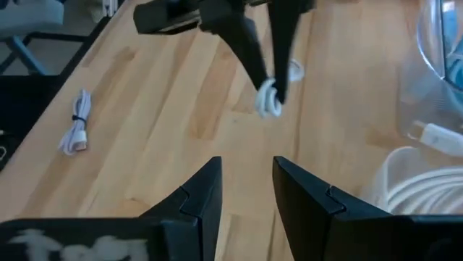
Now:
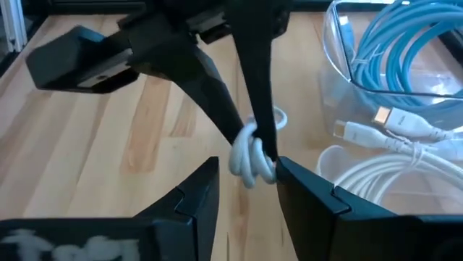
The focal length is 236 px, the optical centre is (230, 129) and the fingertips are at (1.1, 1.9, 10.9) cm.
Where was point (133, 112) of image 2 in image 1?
[201, 82]
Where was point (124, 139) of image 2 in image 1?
[190, 107]
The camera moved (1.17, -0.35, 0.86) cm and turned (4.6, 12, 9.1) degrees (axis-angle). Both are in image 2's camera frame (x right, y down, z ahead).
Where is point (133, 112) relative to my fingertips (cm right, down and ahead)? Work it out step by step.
Match in image 1: (201, 82)
Lens distortion: small
Corrected for the turn = (201, 82) rotated by (-4.6, -12, -9.1) degrees = (144, 109)
Parallax in x = 144 - 133 = 11 px
Pixels from centre = 144 - 230 = -86 px
Depth = (focal length * move right - pixels from centre * move ahead) / parallax = (236 * 1.17 - (-86) * 0.86) / 11 = (276.12 - (-73.96)) / 11 = 350.08 / 11 = 31.8 cm
Right of the camera = (x - centre x) * depth / focal length = (133 - 230) * 31.8 / 236 = -13.1 cm
Down from the camera = (y - centre y) * depth / focal length = (112 - 129) * 31.8 / 236 = -2.3 cm
From the fingertips = (right, down, depth) - fingertips = (-13.1, -2.3, 31.8) - (1.1, 1.9, 10.9) = (-14.2, -4.2, 20.9) cm
Would the fingertips close on that exact spot? no
